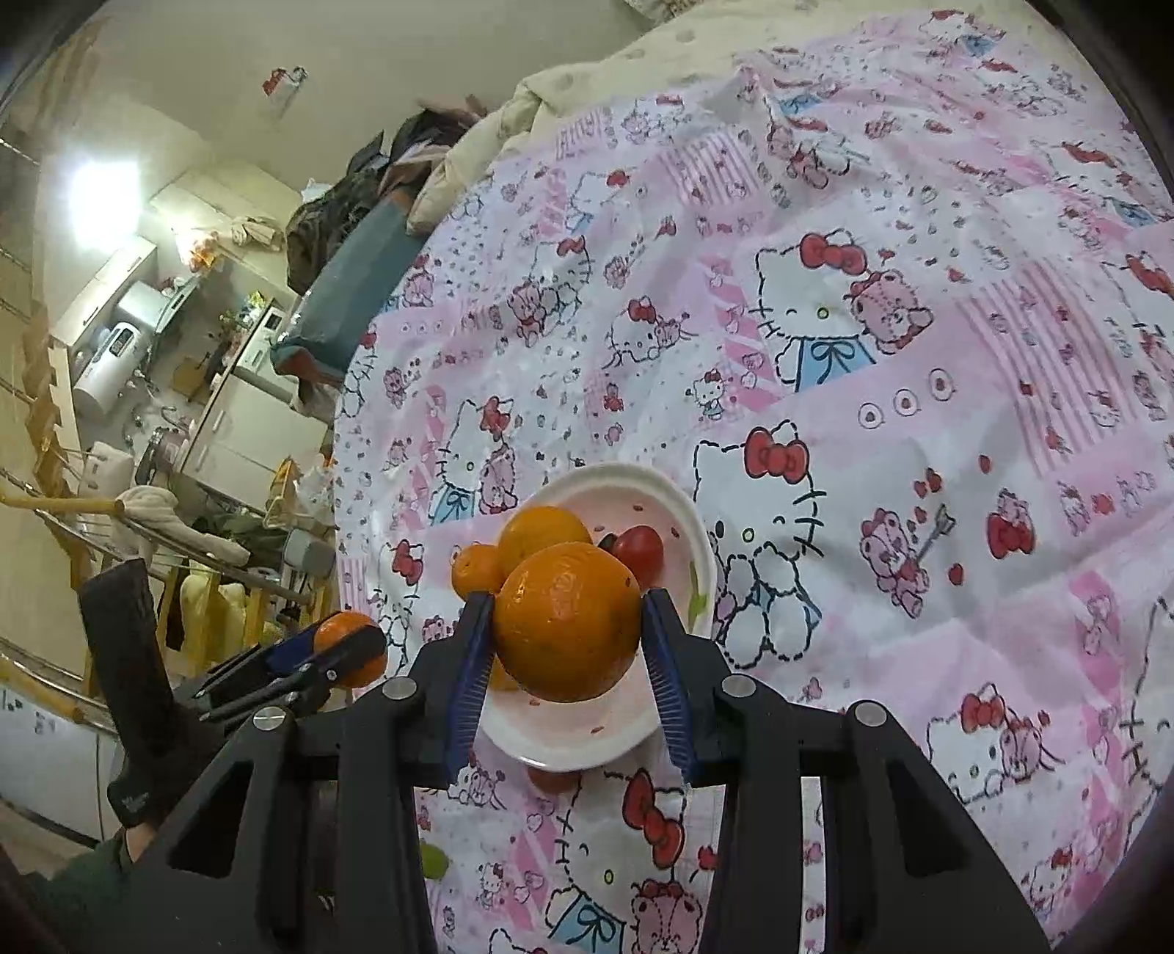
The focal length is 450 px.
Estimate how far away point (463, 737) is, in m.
0.073
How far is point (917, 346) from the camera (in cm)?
18.1
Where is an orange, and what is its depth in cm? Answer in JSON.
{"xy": [569, 607], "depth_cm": 10.3}
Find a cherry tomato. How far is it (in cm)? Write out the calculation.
Pixel: (637, 548)
Edges: (623, 532), (659, 571)
Size in the image = sqrt((659 - 623)^2 + (571 - 532)^2) = 53 px
Real size ≈ 3.1 cm
Distance = focal length * real size / size in the image = 450 * 3.1 / 53 = 26.3 cm
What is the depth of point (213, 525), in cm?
186.3
